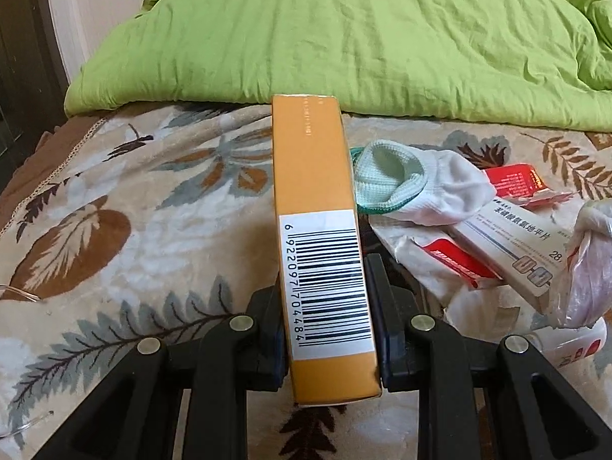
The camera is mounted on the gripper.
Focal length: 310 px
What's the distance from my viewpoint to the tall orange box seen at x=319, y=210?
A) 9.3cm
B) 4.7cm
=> A
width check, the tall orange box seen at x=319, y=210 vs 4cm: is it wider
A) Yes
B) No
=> B
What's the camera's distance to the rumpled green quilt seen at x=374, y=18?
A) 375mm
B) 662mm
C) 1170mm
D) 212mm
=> A
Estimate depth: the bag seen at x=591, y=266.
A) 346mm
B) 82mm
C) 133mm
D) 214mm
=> B
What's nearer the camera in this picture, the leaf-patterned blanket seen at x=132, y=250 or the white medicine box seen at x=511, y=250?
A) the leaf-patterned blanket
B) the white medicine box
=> B
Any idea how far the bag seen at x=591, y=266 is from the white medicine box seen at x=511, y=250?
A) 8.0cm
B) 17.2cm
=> A
